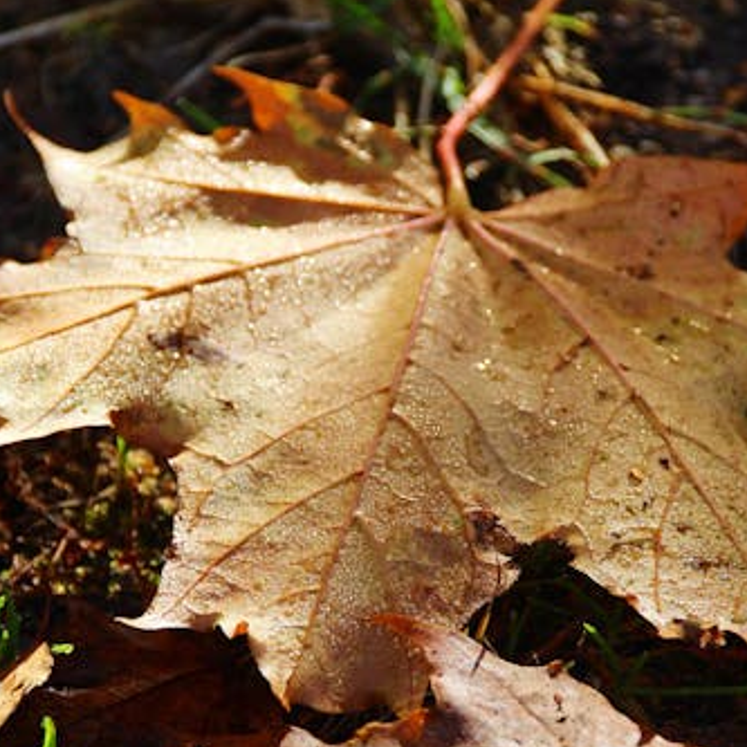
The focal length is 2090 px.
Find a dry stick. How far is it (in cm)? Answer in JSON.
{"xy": [622, 106], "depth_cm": 40.3}
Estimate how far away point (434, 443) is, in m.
0.316
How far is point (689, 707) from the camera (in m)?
0.328
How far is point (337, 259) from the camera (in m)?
0.337
